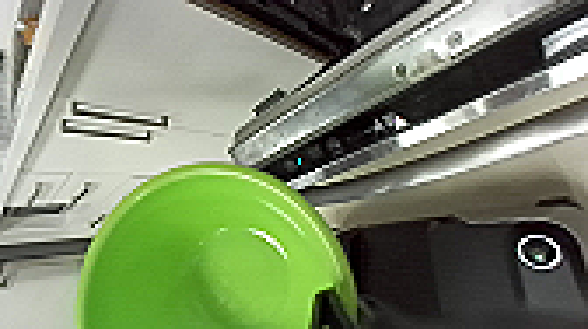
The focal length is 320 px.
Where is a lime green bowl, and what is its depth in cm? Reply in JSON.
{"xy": [215, 253], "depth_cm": 20.2}
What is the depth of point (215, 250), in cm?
20.2
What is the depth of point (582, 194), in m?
0.67
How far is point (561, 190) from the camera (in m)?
0.69
